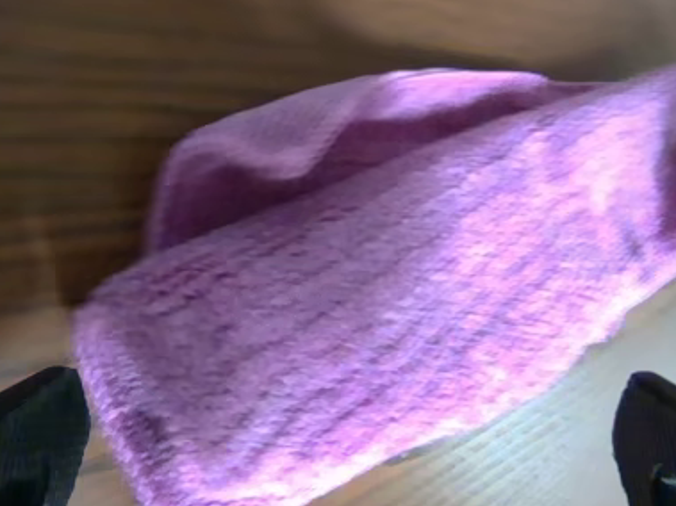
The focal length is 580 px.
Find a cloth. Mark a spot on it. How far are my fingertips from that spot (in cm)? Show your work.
Where the fingertips would meet: at (338, 398), depth ≈ 9.5 cm
Cloth: at (421, 225), depth ≈ 14.1 cm
Ahead = object depth - fingertip depth = 14.1 - 9.5 = 4.6 cm
Right of the fingertips ≈ 2.0 cm
Down from the fingertips ≈ -2.6 cm
Total distance = √(ahead² + right² + down²) = √(4.6² + 2.0² + (-2.6)²) = 5.6 cm
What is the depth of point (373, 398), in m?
0.123
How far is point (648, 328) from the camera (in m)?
0.312
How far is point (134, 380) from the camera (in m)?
0.101
